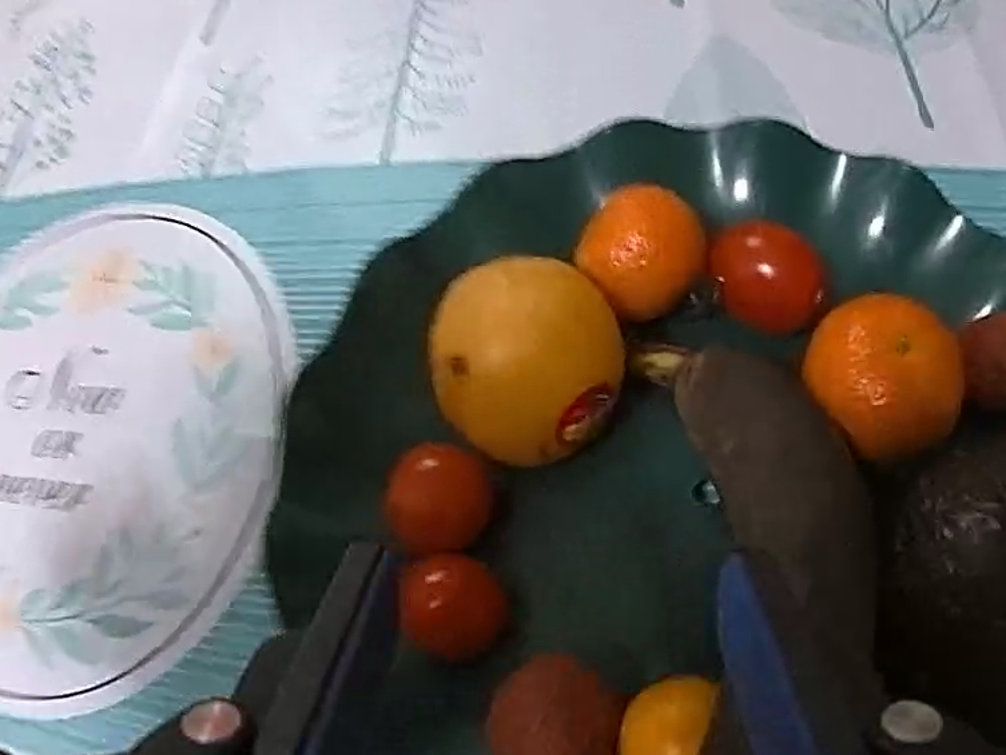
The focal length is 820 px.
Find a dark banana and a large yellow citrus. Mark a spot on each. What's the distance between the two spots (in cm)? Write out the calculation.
Dark banana: pixel (790, 489), depth ~ 18.3 cm
Large yellow citrus: pixel (525, 358), depth ~ 19.8 cm
Difference across the image ~ 6.9 cm
Depth difference = 19.8 - 18.3 = 1.5 cm
Straight-line distance = sqrt(difference across the image**2 + depth difference**2) = sqrt(6.9**2 + 1.5**2) = 7.1 cm
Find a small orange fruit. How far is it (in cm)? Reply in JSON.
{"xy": [669, 746], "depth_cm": 16.8}
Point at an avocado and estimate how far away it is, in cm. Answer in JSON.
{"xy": [997, 583], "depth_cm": 15.4}
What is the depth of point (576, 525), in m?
0.220
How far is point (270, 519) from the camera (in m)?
0.206
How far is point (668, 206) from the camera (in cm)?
22.6
